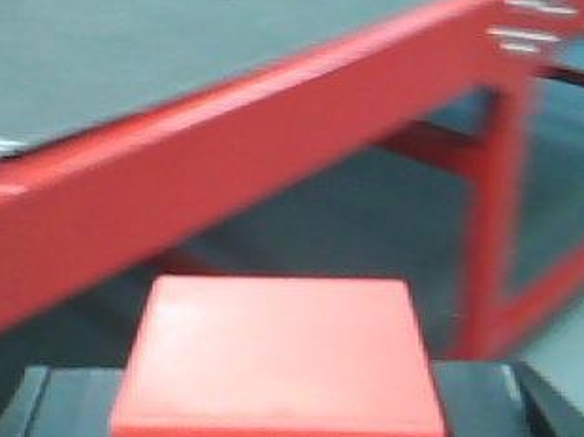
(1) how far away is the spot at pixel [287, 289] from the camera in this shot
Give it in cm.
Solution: 12.2cm.
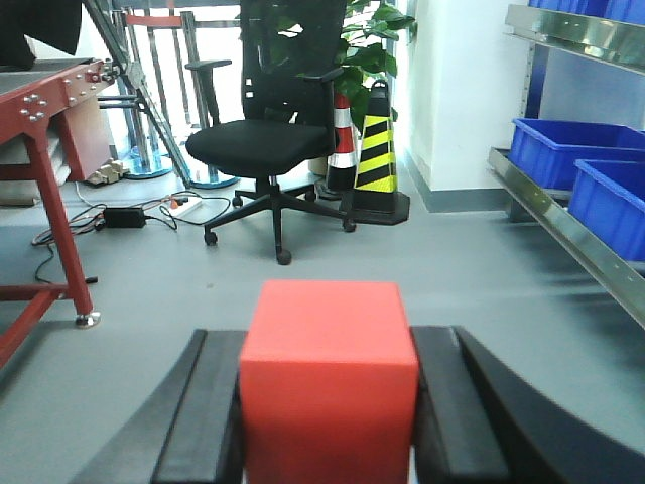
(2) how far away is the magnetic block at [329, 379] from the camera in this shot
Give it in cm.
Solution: 8.4cm.
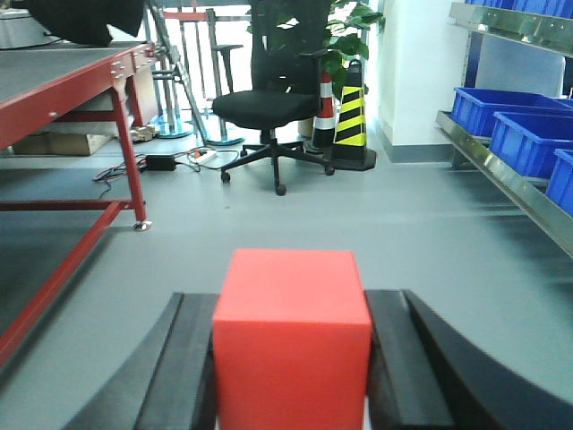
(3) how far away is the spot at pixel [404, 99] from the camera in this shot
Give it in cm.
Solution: 255.5cm.
